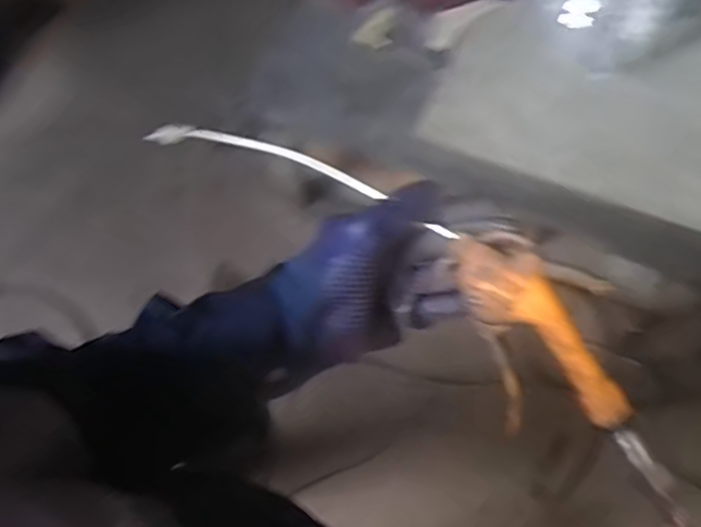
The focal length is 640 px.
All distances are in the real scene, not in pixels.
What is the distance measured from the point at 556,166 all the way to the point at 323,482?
843 millimetres

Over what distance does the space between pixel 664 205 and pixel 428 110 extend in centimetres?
51.2

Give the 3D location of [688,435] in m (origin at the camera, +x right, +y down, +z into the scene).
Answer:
(0.788, 0.400, 1.501)

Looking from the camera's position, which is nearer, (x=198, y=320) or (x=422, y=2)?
(x=198, y=320)

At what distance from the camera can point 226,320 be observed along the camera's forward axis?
0.397m

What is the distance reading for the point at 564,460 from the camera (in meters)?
1.448

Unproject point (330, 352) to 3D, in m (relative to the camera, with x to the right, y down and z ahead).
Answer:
(-0.013, 0.055, 0.397)

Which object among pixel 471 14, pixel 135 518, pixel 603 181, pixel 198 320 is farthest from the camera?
pixel 471 14

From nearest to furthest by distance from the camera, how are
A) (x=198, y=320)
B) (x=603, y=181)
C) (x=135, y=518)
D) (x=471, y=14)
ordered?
(x=135, y=518)
(x=198, y=320)
(x=603, y=181)
(x=471, y=14)

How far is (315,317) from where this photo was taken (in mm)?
391

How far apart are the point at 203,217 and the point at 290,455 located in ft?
3.316

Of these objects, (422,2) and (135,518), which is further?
(422,2)

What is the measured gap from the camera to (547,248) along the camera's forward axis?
1.477 meters

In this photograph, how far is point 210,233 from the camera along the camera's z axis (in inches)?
86.31

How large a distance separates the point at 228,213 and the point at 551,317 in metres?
1.880

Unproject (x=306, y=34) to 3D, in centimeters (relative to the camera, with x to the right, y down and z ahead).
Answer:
(-10.0, -52.0, 146.2)

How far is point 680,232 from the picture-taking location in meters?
1.254

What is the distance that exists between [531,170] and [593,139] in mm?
207

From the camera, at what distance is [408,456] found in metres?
1.468

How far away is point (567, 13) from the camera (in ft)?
4.301

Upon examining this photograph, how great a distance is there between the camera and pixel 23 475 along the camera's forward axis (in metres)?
0.226

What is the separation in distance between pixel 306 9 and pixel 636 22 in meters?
0.714
